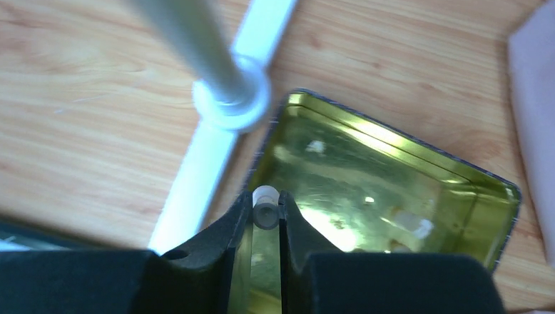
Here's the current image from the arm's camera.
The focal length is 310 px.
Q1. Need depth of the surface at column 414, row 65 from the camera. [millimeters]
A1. 253 millimeters.

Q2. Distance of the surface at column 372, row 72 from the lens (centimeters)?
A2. 25.3 centimeters.

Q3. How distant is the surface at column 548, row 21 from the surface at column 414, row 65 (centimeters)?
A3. 10.2 centimeters.

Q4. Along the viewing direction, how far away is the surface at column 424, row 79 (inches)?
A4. 9.9 inches.

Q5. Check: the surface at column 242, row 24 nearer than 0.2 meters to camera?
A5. No.

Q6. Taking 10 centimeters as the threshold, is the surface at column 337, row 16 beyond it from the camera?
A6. Yes.

